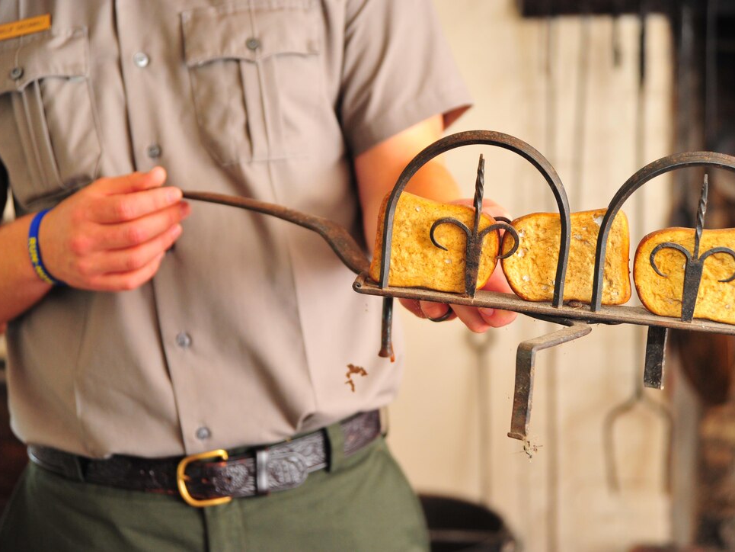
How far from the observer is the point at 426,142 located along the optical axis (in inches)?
37.7

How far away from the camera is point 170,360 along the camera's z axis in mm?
902

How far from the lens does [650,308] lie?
0.62 metres

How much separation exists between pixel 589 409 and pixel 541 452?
0.61 ft

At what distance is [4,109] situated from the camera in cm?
95

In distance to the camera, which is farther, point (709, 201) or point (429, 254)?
point (709, 201)

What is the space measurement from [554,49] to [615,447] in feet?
3.46

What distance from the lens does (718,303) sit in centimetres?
60

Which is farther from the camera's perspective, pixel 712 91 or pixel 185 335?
pixel 712 91

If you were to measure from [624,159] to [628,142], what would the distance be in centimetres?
5

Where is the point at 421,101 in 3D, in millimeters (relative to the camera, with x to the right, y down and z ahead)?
(68, -219, 940)

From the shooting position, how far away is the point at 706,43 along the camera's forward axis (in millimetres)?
1816

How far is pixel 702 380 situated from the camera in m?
1.78

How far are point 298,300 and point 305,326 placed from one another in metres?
0.03

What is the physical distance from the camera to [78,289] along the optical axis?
3.06 feet

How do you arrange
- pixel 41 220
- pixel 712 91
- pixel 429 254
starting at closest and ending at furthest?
pixel 429 254, pixel 41 220, pixel 712 91

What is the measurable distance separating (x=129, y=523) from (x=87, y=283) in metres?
0.30

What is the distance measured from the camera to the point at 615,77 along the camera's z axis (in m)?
1.90

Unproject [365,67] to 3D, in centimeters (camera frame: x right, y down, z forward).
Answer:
(0, -26, 95)

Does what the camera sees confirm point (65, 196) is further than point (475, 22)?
No

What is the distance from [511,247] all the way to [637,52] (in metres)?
1.46

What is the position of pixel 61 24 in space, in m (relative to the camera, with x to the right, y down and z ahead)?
(-0.39, -0.32, 0.93)

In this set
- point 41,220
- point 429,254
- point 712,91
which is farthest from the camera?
point 712,91
